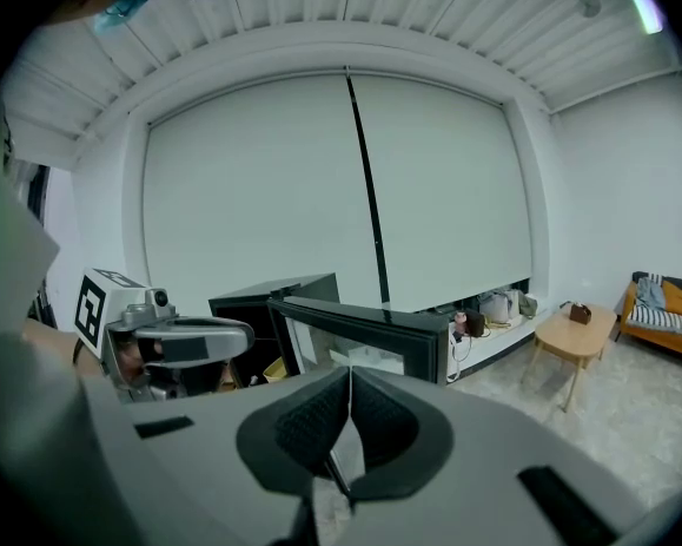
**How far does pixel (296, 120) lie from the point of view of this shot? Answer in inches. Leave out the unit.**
40.8

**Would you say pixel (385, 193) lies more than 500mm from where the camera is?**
Yes.

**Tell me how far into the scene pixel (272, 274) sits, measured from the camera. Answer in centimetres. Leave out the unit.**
113.9

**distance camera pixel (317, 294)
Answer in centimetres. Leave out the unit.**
60.5

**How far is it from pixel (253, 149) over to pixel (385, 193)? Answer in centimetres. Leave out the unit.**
95.8

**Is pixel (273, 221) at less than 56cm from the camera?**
No.

